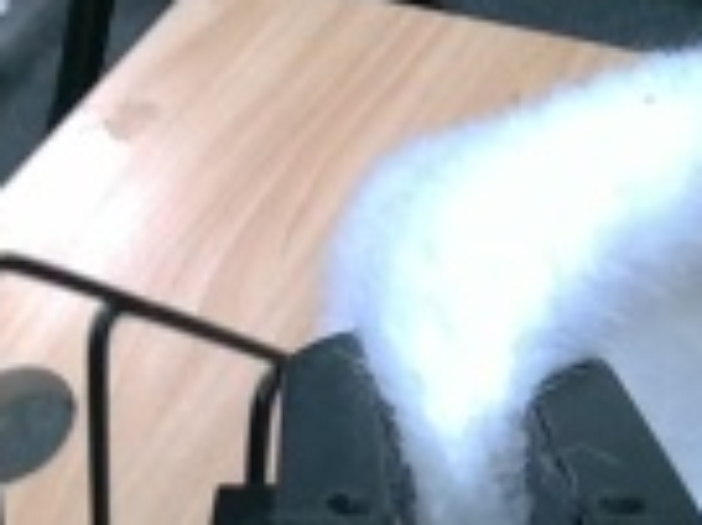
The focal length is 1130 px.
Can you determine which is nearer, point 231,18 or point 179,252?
point 179,252

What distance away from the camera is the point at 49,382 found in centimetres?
39.8

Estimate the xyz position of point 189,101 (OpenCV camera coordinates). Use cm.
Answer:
(-6.9, -6.8, 48.7)

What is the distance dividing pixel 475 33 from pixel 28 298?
21.3cm

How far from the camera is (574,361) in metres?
0.12

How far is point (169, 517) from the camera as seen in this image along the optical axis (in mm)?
352

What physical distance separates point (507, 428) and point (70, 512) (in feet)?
0.95

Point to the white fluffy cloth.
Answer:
[637,262]

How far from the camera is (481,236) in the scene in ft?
0.42

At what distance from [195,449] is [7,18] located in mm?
1391

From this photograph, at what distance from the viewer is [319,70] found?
48.4 centimetres

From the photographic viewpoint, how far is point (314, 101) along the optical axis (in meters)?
0.47

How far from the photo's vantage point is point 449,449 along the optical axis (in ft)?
0.32

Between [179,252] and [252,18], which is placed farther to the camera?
[252,18]

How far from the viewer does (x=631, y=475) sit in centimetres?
8.4

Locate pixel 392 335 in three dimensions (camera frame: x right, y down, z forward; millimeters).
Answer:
(4, 8, 116)

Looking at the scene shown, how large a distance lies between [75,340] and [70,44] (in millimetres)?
1000
